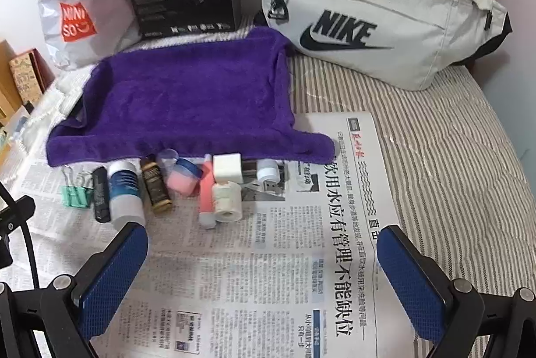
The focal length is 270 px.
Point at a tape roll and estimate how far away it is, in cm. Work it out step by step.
Location: (227, 195)
Endpoints: (225, 182), (228, 221)
Apparent span = sqrt((228 - 225)^2 + (221 - 182)^2) = 39 px
Actual span ≈ 3.9 cm
Depth = focal length * actual span / apparent span = 270 * 3.9 / 39 = 27.0 cm
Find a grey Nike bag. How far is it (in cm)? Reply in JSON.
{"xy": [378, 10], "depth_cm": 31.6}
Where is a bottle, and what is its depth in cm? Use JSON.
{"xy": [161, 202], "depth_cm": 26.8}
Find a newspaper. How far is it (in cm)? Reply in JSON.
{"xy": [273, 313], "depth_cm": 20.0}
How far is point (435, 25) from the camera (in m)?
0.28
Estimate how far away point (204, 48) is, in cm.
41.9
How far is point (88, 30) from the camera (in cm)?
40.8
